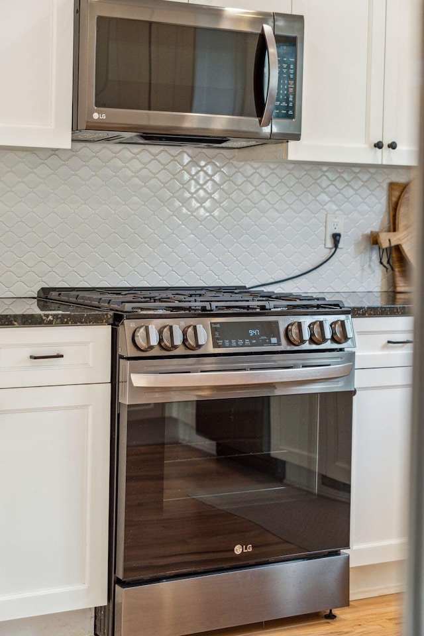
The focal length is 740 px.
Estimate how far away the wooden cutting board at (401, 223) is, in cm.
308.2
